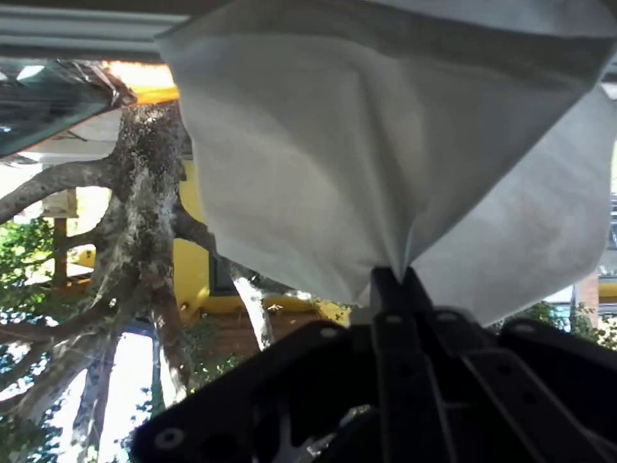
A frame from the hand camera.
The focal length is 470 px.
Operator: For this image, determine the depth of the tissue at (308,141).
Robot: approx. 17 centimeters
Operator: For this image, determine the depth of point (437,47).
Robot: approx. 16 centimeters
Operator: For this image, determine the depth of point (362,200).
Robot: approx. 17 centimeters
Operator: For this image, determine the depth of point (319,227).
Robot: approx. 18 centimeters
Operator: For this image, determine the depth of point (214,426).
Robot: approx. 9 centimeters
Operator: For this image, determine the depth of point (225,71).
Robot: approx. 17 centimeters
